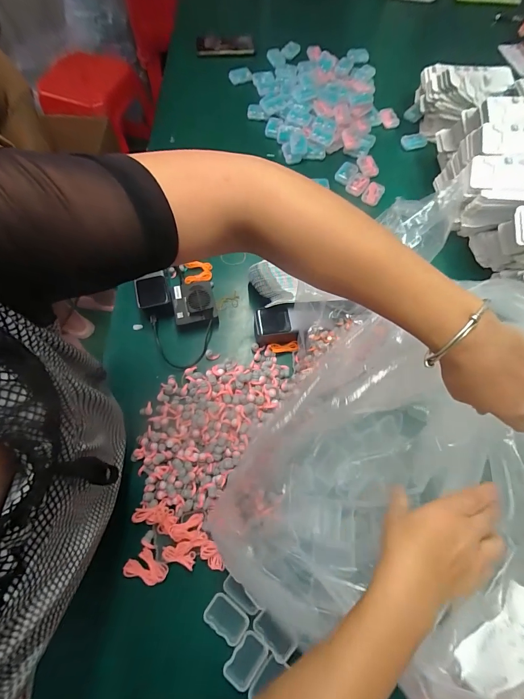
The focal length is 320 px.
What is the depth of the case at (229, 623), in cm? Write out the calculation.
Opposite edges: (209, 603), (243, 636)
True size ≈ 6.4 cm
Size in the image = √((243 - 209)² + (636 - 603)²) = 47 px
Distance from the camera = focal length · true size / size in the image = 320 · 6.4 / 47 = 43.6 cm
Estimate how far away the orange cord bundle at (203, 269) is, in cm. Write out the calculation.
Opposite edges: (184, 266), (212, 266)
True size ≈ 5.4 cm
Size in the image = 212 - 184 = 28 px
Distance from the camera = focal length · true size / size in the image = 320 · 5.4 / 28 = 61.7 cm
